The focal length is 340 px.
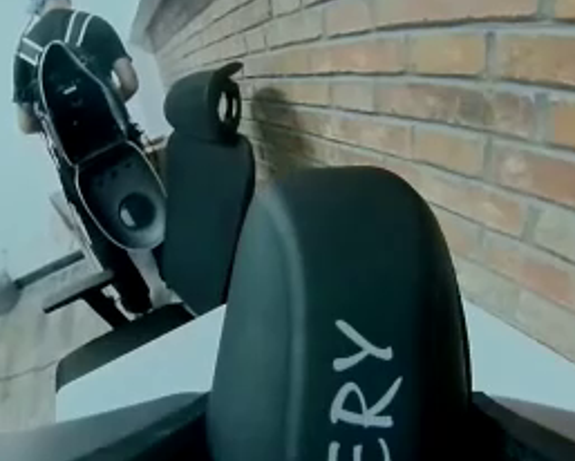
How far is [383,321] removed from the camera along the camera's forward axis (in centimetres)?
8.6

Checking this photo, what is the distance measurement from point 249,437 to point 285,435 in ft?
0.046

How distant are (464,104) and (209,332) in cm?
48.0

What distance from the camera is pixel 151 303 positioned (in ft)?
6.166

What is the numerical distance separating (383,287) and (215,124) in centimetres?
65.2

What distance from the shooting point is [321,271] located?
0.309 ft

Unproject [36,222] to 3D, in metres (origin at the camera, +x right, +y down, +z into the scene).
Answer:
(-1.910, -0.062, 2.346)

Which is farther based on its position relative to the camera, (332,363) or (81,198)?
(81,198)

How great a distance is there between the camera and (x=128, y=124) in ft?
4.545

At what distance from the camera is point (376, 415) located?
77 millimetres

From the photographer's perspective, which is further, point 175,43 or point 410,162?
point 175,43

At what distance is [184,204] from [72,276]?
2156mm

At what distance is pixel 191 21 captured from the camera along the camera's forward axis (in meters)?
1.159

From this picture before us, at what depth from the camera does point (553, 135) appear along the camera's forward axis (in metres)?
0.259

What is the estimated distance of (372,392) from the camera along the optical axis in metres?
0.079

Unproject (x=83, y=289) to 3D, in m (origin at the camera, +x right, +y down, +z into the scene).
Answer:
(-0.624, 0.176, 0.974)

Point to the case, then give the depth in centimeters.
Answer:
(347, 421), 7.7 centimeters

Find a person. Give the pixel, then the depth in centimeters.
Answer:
[63, 32], 114.1 centimeters

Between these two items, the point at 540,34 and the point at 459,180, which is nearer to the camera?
the point at 540,34
